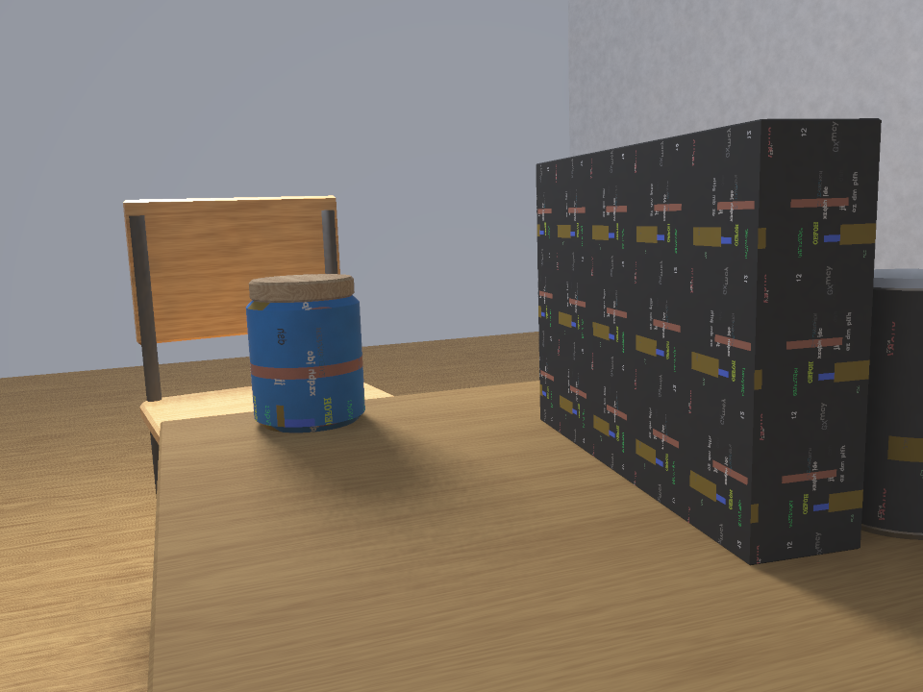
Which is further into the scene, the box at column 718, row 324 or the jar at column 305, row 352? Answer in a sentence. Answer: I think the jar.
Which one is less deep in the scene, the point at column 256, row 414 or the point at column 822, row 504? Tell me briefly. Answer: The point at column 822, row 504, it seems.
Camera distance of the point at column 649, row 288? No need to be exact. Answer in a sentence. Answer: The depth is 0.43 m.
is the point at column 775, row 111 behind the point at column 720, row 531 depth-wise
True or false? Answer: True.
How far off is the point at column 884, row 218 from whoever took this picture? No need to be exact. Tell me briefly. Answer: About 3.74 m from the camera.
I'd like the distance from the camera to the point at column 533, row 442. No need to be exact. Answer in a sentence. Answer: The point at column 533, row 442 sits about 0.56 m away.
